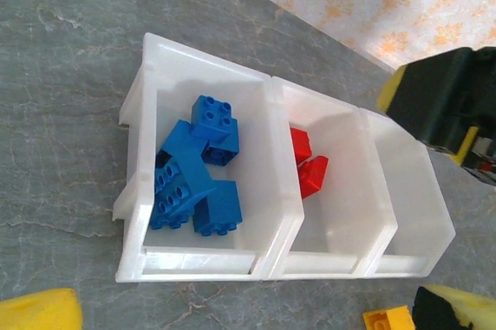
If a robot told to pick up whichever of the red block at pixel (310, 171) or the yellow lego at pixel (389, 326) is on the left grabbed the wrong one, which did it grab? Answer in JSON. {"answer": "the yellow lego"}
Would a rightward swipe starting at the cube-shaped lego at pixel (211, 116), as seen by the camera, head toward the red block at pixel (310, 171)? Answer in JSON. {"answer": "yes"}
